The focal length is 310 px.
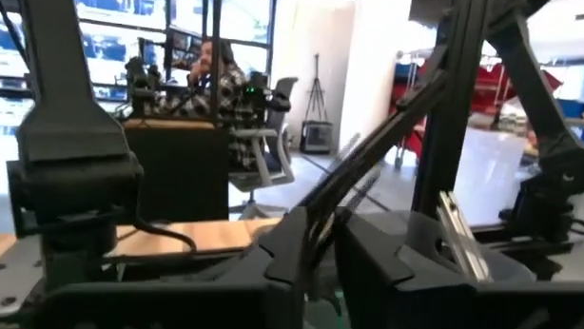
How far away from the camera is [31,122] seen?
8.52 inches

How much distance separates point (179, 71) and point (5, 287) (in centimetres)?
264.4

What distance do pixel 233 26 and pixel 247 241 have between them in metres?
4.55

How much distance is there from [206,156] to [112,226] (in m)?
1.14

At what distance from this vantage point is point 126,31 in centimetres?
370.2

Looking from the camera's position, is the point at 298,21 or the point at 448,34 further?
the point at 298,21

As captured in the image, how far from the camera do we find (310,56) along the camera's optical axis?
15.038 feet

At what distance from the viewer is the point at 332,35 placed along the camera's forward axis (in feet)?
14.98

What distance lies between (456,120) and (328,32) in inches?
182.86

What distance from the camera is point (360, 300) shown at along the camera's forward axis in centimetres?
7.7

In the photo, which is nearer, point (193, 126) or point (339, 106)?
point (193, 126)

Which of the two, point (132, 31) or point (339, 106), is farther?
point (339, 106)

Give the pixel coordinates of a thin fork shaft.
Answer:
(312,222)

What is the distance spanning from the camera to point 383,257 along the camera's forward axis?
0.07 meters

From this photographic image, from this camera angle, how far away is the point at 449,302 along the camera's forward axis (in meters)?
0.04

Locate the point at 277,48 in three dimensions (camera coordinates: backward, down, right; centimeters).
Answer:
(-450.1, -168.5, -21.4)

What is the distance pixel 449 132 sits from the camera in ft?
1.10

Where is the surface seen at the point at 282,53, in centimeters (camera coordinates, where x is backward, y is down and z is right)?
(-452.6, -162.4, -13.2)
